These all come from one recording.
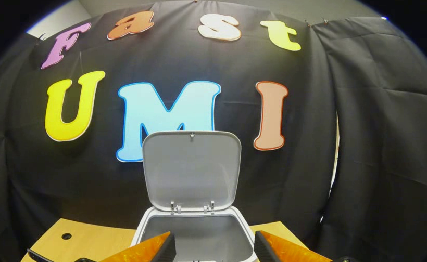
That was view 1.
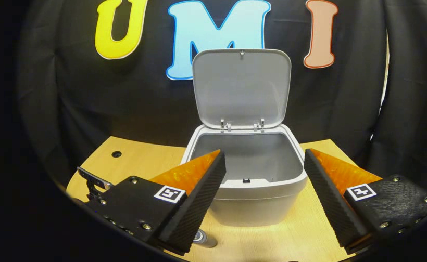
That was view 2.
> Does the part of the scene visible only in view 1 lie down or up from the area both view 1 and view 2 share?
up
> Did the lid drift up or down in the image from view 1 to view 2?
up
